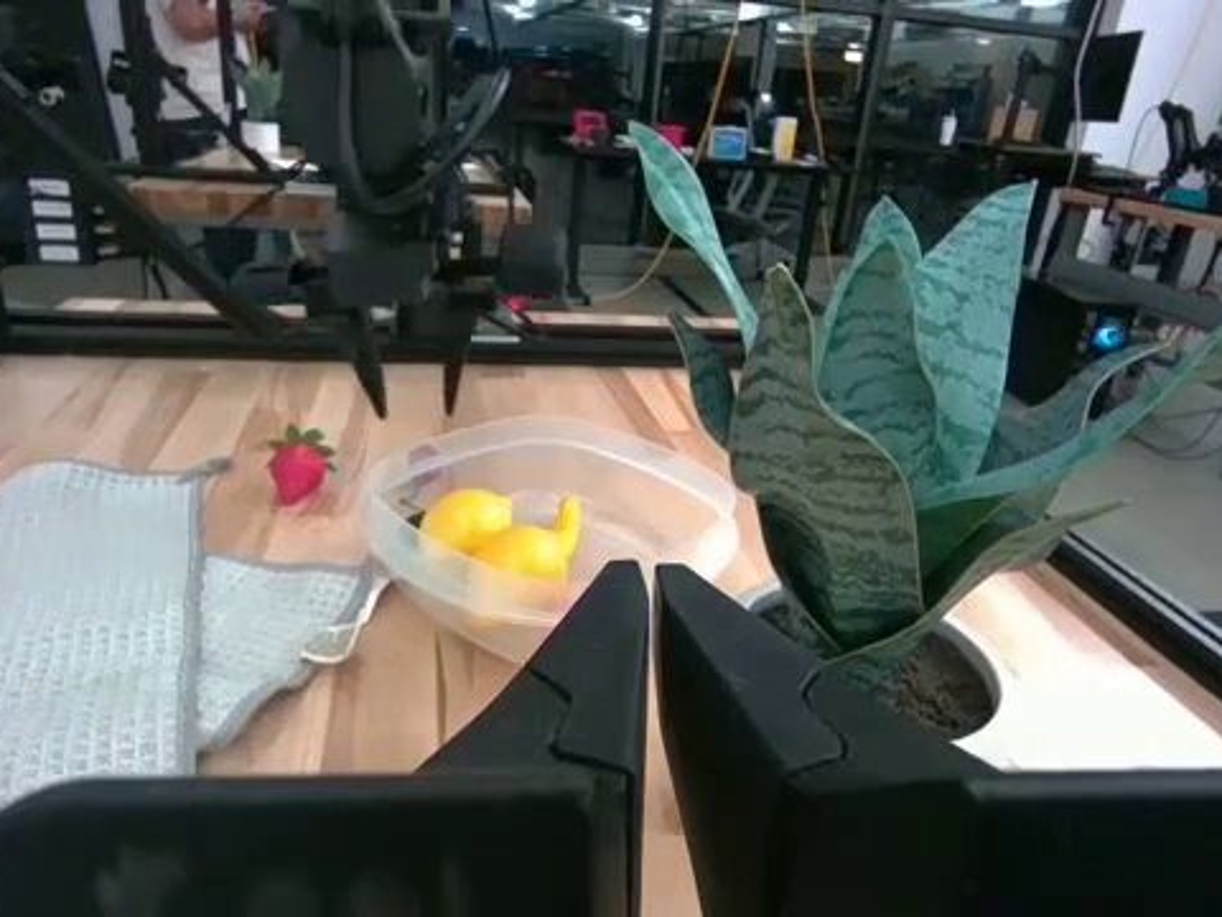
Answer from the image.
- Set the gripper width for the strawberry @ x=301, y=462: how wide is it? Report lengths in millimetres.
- Best guess: 36 millimetres.
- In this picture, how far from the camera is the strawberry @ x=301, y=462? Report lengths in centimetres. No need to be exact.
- Looks like 49 centimetres.
